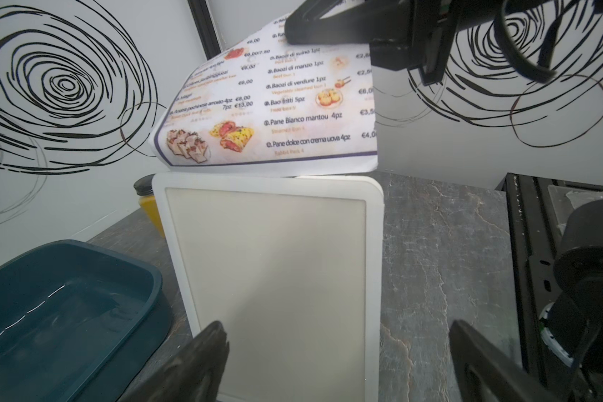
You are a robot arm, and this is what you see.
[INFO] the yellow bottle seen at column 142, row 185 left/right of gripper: left
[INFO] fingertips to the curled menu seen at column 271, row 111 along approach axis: 8.8 cm
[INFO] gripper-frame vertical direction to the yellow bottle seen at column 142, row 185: down
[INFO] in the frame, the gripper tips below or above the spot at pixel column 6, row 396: above
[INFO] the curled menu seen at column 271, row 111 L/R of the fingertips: left
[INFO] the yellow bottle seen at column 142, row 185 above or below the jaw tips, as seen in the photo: above
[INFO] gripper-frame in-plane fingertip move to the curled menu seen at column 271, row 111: left: 4.0 cm, up: 6.3 cm
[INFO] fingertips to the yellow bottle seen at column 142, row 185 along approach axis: 28.4 cm
